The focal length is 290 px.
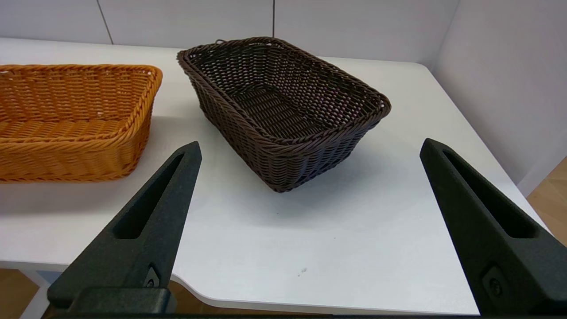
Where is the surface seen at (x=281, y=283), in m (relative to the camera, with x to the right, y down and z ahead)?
(-0.002, 0.114, 0.266)

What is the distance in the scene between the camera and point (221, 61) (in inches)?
18.89

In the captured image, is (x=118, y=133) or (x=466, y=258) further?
(x=118, y=133)

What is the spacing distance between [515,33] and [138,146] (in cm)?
59.8

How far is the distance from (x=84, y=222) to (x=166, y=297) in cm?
31.6

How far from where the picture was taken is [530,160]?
1.379 ft

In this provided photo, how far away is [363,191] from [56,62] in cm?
69.8

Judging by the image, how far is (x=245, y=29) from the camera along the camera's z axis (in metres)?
0.670

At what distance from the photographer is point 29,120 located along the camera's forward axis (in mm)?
440

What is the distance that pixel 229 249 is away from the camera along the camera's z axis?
291mm

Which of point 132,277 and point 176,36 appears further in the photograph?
point 176,36

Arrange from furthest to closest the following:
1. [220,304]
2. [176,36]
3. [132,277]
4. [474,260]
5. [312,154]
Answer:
[176,36] → [312,154] → [220,304] → [474,260] → [132,277]

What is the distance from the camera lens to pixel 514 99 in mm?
452

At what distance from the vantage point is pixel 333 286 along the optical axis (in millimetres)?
265

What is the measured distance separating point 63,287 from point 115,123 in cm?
44.1

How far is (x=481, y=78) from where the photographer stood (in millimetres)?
529

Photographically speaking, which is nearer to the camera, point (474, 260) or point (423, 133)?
point (474, 260)

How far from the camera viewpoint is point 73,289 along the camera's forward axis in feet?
0.208

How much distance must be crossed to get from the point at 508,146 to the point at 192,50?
52.7 cm

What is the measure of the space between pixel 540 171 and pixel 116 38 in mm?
898

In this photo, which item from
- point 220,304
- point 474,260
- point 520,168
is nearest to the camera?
point 474,260

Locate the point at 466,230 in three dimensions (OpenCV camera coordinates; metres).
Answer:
(0.059, 0.022, 0.092)

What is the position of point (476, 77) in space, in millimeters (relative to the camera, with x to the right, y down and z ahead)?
(369, -161, 543)
